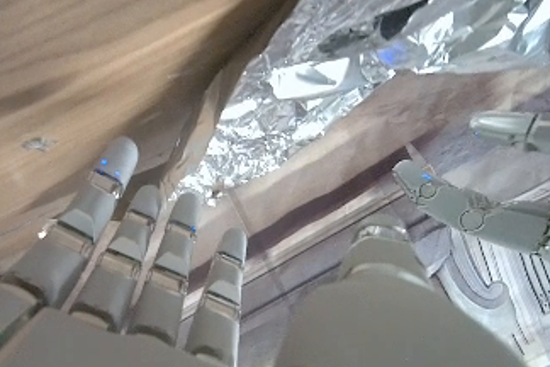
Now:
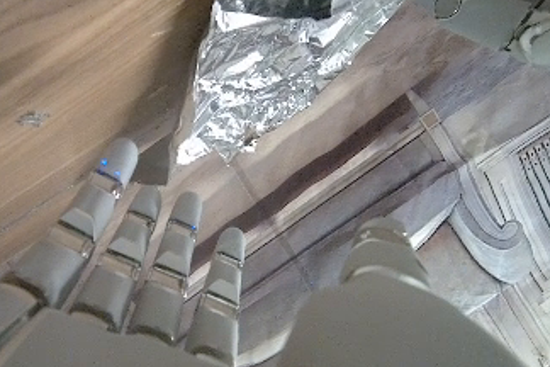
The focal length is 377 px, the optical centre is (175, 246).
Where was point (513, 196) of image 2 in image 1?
[501, 258]
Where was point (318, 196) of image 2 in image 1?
[312, 236]
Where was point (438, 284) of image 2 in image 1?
hidden
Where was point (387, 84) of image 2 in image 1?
[388, 135]
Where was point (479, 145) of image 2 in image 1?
hidden
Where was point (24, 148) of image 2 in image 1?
[26, 169]
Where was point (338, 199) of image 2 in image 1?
[332, 241]
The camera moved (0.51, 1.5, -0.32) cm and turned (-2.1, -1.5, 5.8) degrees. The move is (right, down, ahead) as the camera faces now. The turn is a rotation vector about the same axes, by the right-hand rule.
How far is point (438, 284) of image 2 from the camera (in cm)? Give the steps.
Match in image 1: hidden, so can't triangulate
Depth by eye: about 68.3 cm
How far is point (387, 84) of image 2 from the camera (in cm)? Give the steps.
Match in image 1: (388, 135)
Lens distortion: small, but non-square pixels can throw off triangulation
Depth by eye: about 65.8 cm
